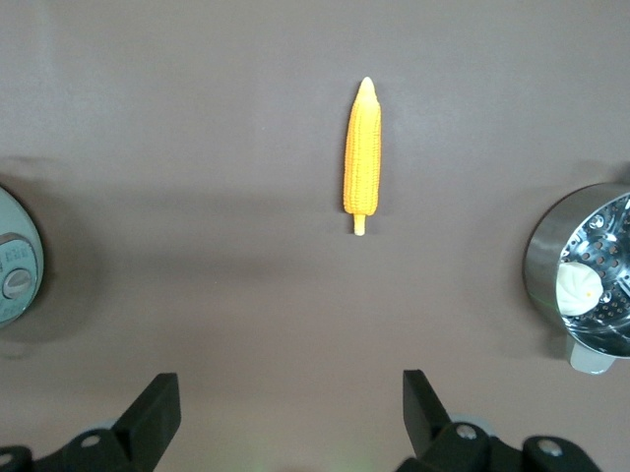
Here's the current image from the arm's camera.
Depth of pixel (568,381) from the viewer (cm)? About 61.6 cm.
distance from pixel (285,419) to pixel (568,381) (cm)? About 46.9 cm.
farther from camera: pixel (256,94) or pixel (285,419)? Pixel (285,419).
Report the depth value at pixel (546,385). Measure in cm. About 61.9 cm.
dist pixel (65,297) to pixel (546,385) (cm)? About 78.8 cm.
